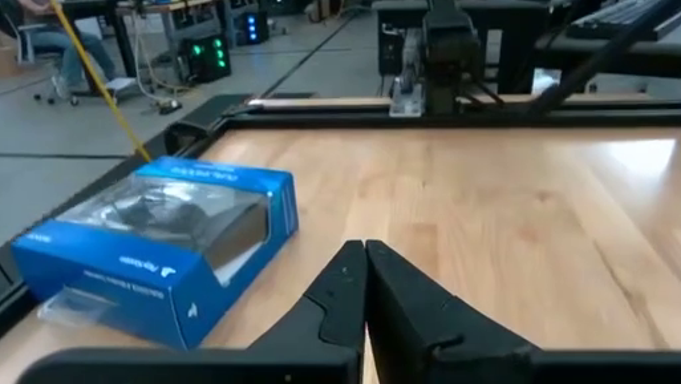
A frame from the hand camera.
Tell me if the spot at pixel (x=313, y=327) is nearer to the camera than 10 centimeters. Return JSON.
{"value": true}
Depth comparison between the spot at pixel (x=159, y=57) and the spot at pixel (x=214, y=166): which is farther? Return JSON.
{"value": "spot at pixel (x=159, y=57)"}
the depth at the spot at pixel (x=572, y=184), in cm? Return JSON.
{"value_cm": 50.6}
From this vantage point, how far off is the spot at pixel (x=183, y=182), in cm? Return JSON.
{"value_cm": 42.0}
